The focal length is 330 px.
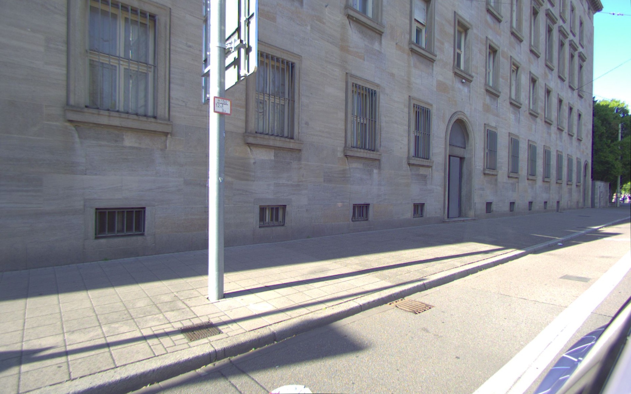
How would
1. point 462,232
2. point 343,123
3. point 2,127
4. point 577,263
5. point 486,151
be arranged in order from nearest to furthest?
point 2,127 → point 577,263 → point 343,123 → point 462,232 → point 486,151

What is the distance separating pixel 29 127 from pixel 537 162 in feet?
82.1

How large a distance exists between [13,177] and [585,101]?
131 feet

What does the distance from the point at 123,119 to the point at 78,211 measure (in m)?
1.73

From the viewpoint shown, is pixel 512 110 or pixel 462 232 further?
pixel 512 110

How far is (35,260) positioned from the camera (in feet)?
17.0

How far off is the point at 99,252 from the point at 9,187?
1595 mm

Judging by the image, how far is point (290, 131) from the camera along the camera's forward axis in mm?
8389

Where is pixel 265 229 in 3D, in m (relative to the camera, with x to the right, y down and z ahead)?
(-1.13, 0.87, 7.98)

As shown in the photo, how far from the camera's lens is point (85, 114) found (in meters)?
5.57

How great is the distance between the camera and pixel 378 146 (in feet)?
35.3

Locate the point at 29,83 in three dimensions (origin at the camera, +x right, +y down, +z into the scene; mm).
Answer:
(-4471, -1673, 5172)

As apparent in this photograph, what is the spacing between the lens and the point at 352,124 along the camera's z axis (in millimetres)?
10319

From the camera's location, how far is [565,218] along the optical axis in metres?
18.1

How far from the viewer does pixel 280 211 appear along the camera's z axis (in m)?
8.49

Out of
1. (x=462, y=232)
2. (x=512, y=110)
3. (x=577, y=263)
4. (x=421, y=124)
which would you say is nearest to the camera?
(x=577, y=263)

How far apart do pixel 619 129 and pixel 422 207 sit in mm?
49199

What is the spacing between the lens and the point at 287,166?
27.7 feet

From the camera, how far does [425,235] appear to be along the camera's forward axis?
9843mm

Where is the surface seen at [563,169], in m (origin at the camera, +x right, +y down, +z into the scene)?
(19.56, -1.75, 25.27)

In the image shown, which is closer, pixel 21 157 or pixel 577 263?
pixel 21 157

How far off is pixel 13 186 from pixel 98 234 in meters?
1.39

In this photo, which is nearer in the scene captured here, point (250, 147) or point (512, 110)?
point (250, 147)
